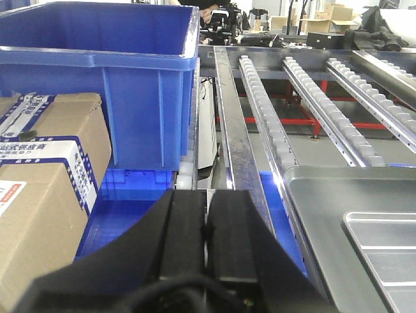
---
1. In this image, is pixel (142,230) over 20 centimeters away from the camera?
no
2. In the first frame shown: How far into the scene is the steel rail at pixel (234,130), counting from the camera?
53.7 centimeters or so.
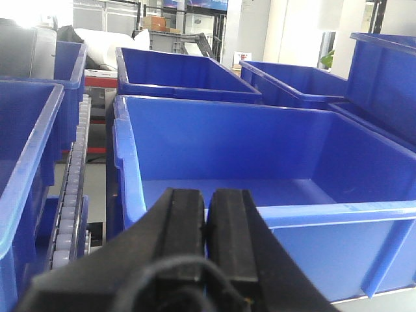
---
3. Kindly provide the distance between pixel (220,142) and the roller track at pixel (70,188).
Around 29.6 centimeters, point to point.
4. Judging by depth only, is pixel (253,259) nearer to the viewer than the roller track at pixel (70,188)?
yes
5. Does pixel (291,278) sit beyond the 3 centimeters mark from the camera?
yes
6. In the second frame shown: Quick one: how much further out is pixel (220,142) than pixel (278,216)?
Pixel (220,142) sits 32.6 centimeters further back.
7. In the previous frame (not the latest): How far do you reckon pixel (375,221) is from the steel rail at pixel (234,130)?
Somewhere around 24.4 centimeters.
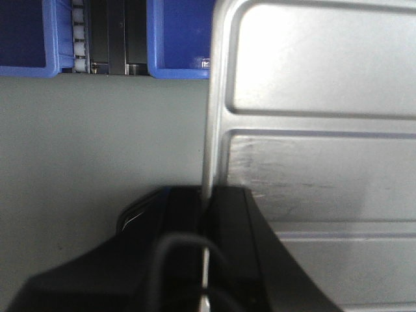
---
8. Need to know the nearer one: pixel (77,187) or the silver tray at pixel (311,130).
Closer: the silver tray at pixel (311,130)
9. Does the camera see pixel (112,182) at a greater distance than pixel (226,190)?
yes
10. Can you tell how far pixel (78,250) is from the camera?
102.3 centimeters.
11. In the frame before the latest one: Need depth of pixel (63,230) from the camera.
51.6 centimeters from the camera.
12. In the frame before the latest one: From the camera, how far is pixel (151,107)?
About 58.5 centimeters.
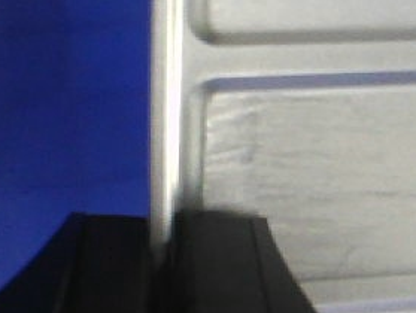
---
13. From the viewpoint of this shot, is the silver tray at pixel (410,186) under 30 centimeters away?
yes
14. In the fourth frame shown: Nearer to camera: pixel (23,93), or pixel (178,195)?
Pretty sure it's pixel (178,195).
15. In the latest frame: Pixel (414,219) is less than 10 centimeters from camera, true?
no
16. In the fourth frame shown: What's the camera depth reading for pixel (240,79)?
Roughly 12.2 centimeters.
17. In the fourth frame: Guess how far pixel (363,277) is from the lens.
It's about 14.3 centimeters away.
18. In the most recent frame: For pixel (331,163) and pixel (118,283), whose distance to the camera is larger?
Pixel (331,163) is further away.
